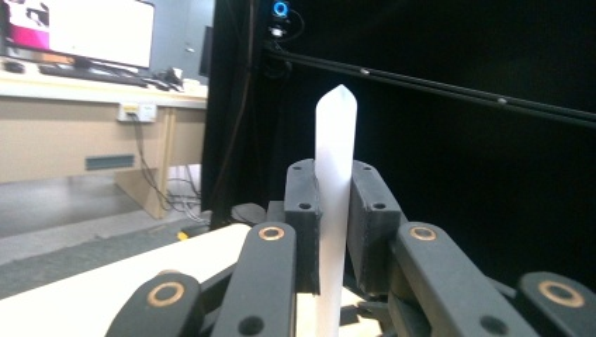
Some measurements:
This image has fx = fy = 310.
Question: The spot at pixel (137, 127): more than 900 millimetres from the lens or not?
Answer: Yes

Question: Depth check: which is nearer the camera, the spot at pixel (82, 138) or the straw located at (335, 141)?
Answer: The straw located at (335, 141)

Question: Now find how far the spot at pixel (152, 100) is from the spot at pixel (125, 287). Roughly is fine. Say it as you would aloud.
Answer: One thousand one hundred eighty-six millimetres

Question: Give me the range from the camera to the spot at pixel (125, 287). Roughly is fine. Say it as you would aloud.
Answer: Four hundred eighty-three millimetres

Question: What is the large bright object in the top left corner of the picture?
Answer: A computer monitor

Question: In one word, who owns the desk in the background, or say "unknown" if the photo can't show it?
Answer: Unknown

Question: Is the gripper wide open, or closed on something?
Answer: Closed on something

